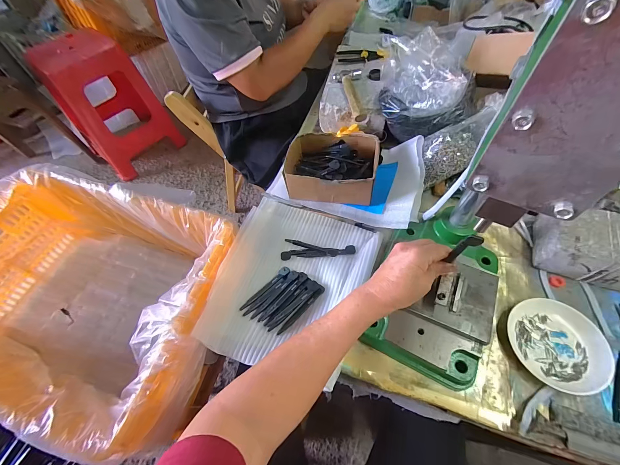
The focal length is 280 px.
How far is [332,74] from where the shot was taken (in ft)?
1.986

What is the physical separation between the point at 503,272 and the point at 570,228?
0.355 ft

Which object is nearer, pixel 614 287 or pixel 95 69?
pixel 614 287

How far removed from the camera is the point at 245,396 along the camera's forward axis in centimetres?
25.6

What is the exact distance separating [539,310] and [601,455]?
6.62 inches

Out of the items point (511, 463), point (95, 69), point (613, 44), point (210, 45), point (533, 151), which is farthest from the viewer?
point (95, 69)

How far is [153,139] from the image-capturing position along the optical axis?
1273mm

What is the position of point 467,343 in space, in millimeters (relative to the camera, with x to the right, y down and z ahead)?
(201, 142, 357)

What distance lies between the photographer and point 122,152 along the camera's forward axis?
46.39 inches

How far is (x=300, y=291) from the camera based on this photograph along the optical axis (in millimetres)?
434

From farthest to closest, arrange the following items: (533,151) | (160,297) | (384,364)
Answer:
(160,297) > (384,364) > (533,151)

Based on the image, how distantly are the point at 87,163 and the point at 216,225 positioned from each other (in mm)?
1161

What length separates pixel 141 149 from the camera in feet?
4.108

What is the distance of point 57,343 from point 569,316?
2.868 feet

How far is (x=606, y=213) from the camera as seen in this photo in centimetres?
42.0

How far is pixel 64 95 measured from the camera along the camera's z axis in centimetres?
94.4

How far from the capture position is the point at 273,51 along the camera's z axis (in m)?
0.602

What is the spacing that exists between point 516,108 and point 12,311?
34.38 inches

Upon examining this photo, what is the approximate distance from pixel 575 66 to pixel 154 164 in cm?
146.0

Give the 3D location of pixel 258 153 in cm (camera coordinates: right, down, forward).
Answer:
(-14.7, -22.3, 79.1)

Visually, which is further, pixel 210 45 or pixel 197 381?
pixel 210 45

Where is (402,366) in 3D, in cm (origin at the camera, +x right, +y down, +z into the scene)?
(12.5, 18.1, 37.6)

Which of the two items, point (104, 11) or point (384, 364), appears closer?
point (384, 364)
